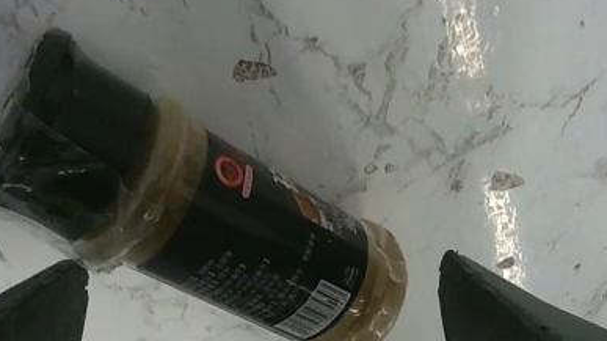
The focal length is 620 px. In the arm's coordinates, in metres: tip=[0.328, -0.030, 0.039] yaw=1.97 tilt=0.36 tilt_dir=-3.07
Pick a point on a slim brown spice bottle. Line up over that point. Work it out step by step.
Slim brown spice bottle: pixel (107, 165)
Spot straight below the gripper: (260, 269)
Error right in the image ≈ -0.031 m
Error up in the image ≈ 0.036 m
Image right, in the arm's axes = (cos(yaw), sin(yaw)) = (cos(1.97), sin(1.97)) = (-0.389, 0.921)
Image up, in the arm's axes = (-sin(yaw), cos(yaw)) = (-0.921, -0.389)
Move = error right × image right + error up × image up = -0.031 × (-0.389, 0.921) + 0.036 × (-0.921, -0.389) = (-0.021, -0.043) m
Target = tip + move = (0.328, -0.030) + (-0.021, -0.043) = (0.307, -0.073) m
Length of the move = √((-0.021)² + (-0.043)²) = 0.048 m
Lined up already (within 0.02 m)? 0.048 ≥ 0.02, so no
